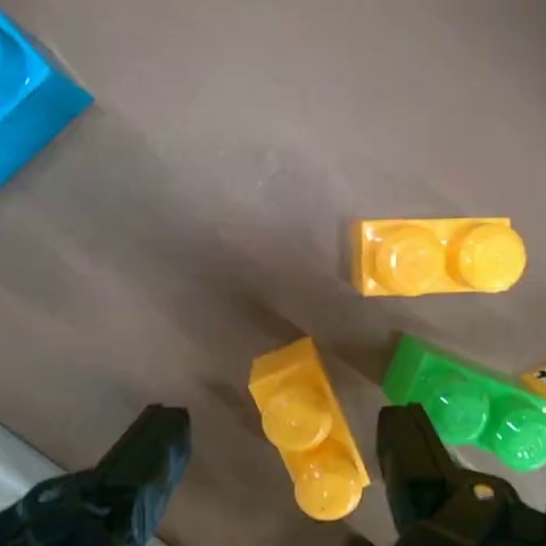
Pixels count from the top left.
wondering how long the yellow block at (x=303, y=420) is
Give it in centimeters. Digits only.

7

